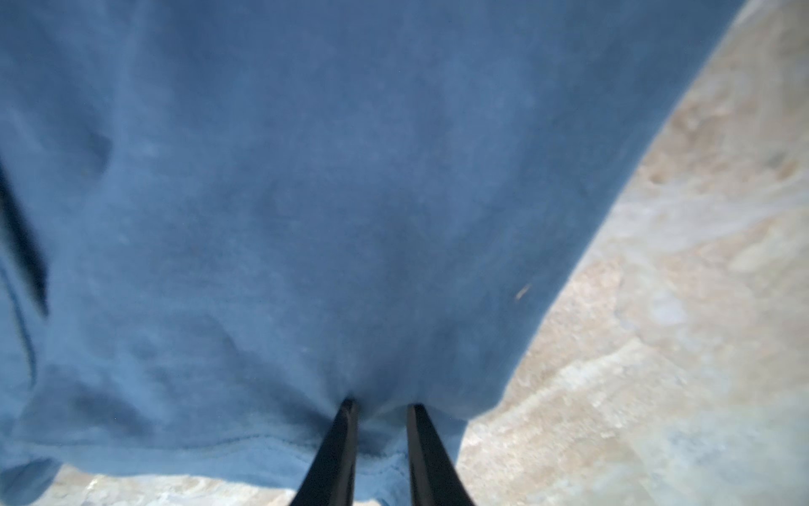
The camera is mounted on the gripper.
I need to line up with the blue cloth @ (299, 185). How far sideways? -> 2.0 cm to the left.
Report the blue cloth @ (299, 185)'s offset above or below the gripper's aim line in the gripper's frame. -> 7.3 cm up.
